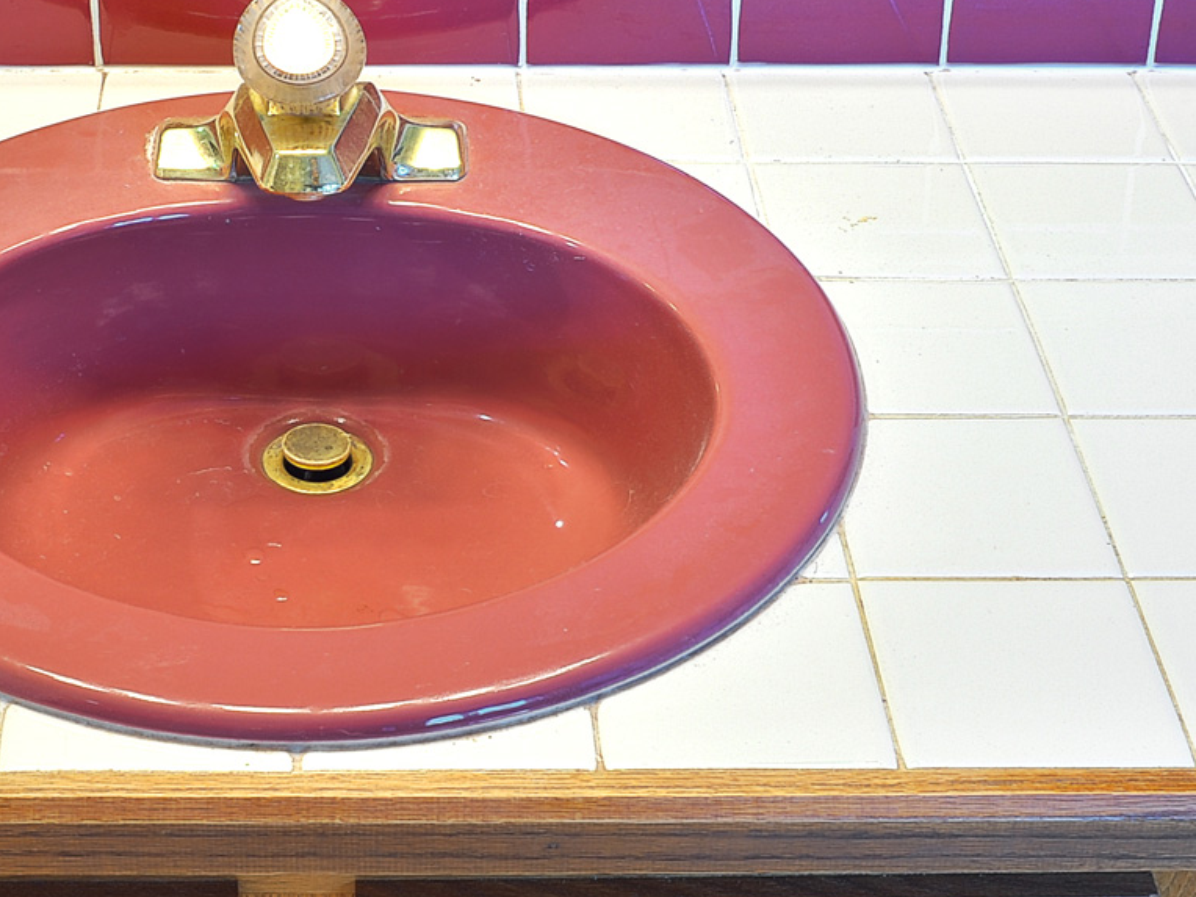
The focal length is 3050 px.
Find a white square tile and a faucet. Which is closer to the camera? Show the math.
White square tile: at (760, 695), depth ≈ 121.1 cm
Faucet: at (306, 110), depth ≈ 139.1 cm
Depths: 121.1 < 139.1
Closer to the camera: white square tile
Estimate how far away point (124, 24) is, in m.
1.580
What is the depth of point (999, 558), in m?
1.265
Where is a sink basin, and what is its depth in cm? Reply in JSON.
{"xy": [234, 323], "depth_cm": 151.3}
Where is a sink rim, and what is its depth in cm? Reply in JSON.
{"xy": [348, 664], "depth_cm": 120.5}
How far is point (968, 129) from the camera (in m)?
1.533
